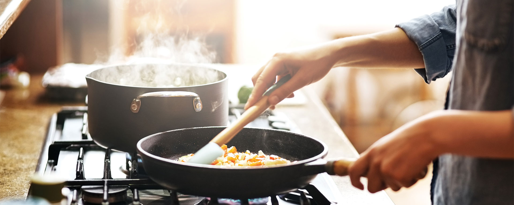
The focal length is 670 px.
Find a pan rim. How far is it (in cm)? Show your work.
Position in the image: (229, 167)
Edge pixels: (136, 149), (327, 152)
Size in the image = sqrt((327 - 136)^2 + (152 - 149)^2) = 191 px
True size: about 28.3 cm
Distance from the camera = focal length * true size / size in the image = 670 * 28.3 / 191 = 99.3 cm
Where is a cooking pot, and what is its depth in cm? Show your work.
Position in the image: (152, 101)
Edge pixels: (88, 110), (226, 90)
Size in the image = sqrt((226 - 88)^2 + (110 - 90)^2) = 139 px
True size: about 23.9 cm
Distance from the camera = focal length * true size / size in the image = 670 * 23.9 / 139 = 115.2 cm
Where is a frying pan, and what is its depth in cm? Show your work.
Position in the image: (236, 177)
Edge pixels: (142, 159), (348, 163)
Size in the image = sqrt((348 - 142)^2 + (163 - 159)^2) = 206 px
True size: about 29.8 cm
Distance from the camera = focal length * true size / size in the image = 670 * 29.8 / 206 = 96.9 cm
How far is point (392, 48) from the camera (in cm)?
115.4
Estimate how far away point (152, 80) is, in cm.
134.0
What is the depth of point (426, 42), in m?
1.12
